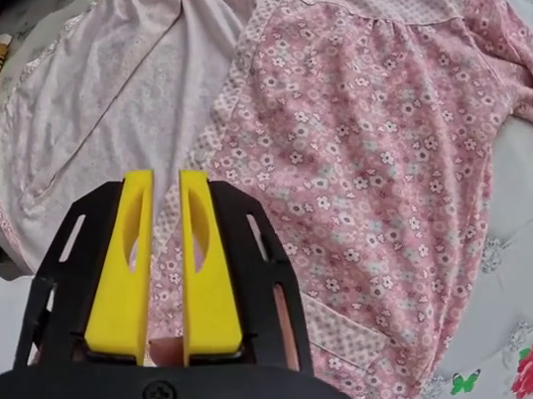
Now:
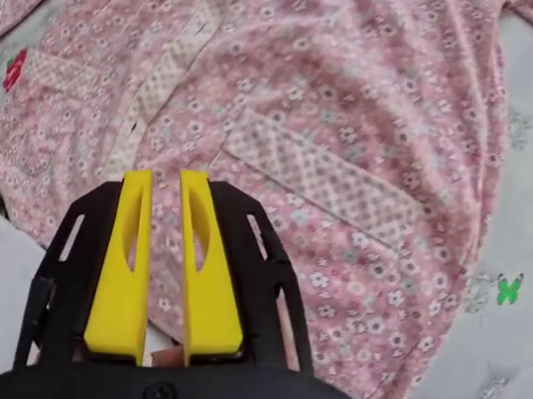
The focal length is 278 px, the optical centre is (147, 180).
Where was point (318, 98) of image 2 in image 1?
[310, 253]
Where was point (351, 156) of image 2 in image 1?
[333, 301]
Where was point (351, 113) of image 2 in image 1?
[336, 268]
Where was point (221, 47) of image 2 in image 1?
hidden
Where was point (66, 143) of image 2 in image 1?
hidden
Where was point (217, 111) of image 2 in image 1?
hidden
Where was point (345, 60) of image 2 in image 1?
[335, 224]
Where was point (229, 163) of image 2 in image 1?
hidden
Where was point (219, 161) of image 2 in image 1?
hidden
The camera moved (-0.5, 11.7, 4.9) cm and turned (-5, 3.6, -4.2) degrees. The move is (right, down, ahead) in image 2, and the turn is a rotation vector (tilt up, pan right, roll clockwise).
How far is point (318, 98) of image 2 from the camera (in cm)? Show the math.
In image 1: (310, 253)
Lens distortion: too large to triangulate
Depth ≈ 18.3 cm
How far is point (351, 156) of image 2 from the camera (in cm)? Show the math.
In image 1: (333, 301)
Lens distortion: too large to triangulate
Depth ≈ 16.9 cm
